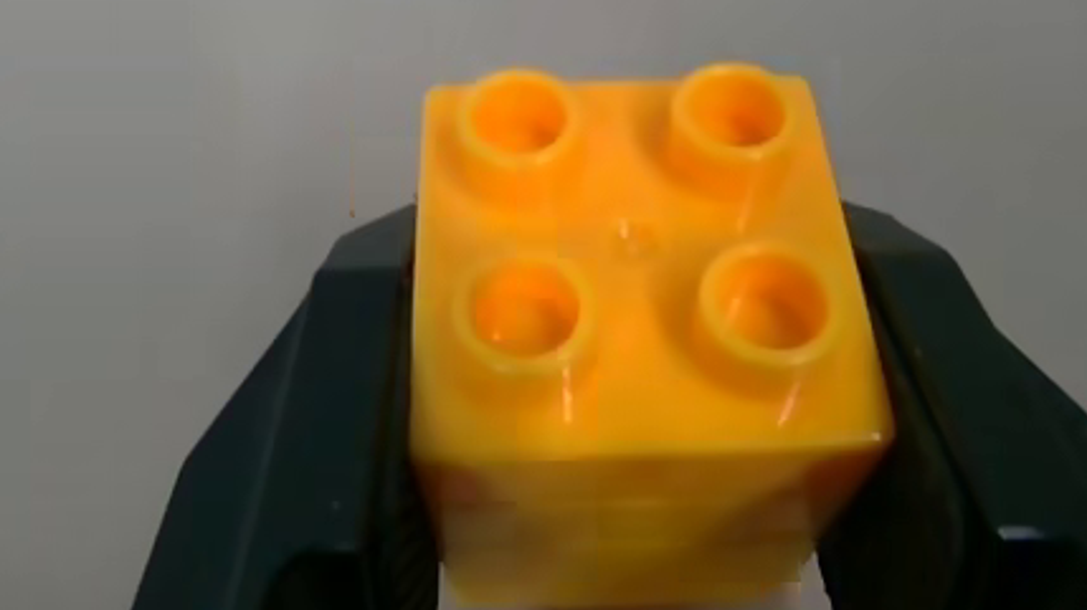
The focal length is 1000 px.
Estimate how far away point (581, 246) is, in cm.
7.3
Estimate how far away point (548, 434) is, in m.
0.066
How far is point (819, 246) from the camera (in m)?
0.072
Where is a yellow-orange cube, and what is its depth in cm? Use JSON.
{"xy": [649, 403], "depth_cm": 6.7}
